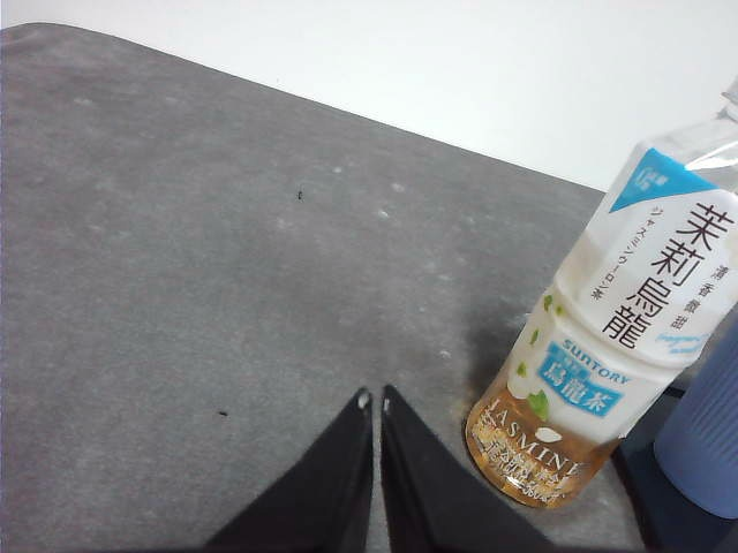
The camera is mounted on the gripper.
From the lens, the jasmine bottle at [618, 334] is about 20.7 cm away.
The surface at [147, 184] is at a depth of 40.0 cm.
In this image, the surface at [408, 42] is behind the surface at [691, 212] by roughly 47.6 cm.
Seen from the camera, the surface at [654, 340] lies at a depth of 20.2 cm.
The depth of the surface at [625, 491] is 29.2 cm.
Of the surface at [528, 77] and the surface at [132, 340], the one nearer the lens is the surface at [132, 340].
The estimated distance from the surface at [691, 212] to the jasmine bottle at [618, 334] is 5.4 cm.
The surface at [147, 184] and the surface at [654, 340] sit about 35.7 cm from each other.
